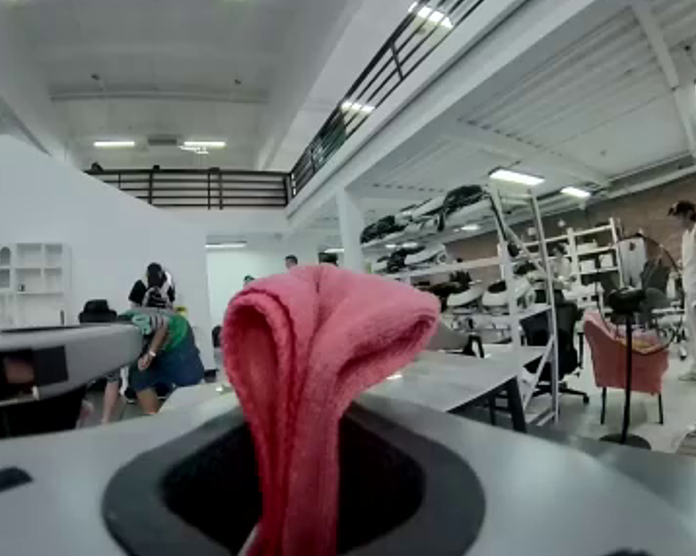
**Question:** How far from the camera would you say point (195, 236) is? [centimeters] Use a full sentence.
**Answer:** Relative to the camera, point (195, 236) sits at a depth of 363.1 centimeters.

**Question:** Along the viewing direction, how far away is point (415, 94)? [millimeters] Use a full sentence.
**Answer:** In this image, the depth of point (415, 94) is roughly 2322 millimeters.

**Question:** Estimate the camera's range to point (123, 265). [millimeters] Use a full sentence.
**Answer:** The estimated depth of point (123, 265) from the camera is 3029 millimeters.

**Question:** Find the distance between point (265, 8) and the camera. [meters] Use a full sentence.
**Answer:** Point (265, 8) sits 3.501 meters from the camera.

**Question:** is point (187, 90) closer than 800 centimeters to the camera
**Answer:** Yes.

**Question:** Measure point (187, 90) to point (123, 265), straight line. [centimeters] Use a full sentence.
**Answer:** The distance separating point (187, 90) and point (123, 265) is roughly 451.4 centimeters.

